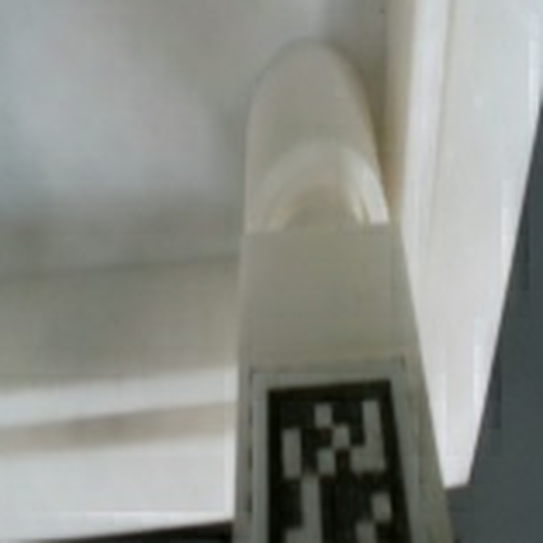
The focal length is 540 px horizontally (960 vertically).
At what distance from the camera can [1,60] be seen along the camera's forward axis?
0.449 ft

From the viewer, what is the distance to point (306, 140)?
0.122 m

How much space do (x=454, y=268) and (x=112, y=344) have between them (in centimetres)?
8.8

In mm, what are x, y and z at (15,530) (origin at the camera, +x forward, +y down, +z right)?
(156, 40, -70)

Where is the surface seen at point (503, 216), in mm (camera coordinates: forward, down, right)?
(125, -7, 54)

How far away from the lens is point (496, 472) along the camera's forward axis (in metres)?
0.202

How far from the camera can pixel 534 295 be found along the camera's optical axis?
0.560 ft

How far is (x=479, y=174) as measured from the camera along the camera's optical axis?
12.0cm

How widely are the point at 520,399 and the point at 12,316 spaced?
6.40 inches

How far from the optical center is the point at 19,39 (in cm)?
13.5

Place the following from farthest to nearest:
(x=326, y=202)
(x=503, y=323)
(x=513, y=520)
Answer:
(x=513, y=520) → (x=503, y=323) → (x=326, y=202)

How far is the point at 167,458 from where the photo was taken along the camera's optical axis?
14.9 centimetres

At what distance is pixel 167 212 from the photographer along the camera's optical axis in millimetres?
154

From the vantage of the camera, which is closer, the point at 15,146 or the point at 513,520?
the point at 15,146

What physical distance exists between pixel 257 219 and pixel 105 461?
0.060 meters

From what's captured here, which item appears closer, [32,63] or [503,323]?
[32,63]

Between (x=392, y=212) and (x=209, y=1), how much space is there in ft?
0.171

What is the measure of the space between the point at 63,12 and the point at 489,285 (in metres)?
0.108

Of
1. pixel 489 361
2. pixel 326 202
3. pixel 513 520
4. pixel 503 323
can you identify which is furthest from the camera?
pixel 513 520

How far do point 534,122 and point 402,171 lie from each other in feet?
0.094

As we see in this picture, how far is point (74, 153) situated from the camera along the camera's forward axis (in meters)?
0.147

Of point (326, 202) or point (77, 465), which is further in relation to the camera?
point (77, 465)

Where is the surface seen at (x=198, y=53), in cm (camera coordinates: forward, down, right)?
(13.8, -3.0, -1.8)
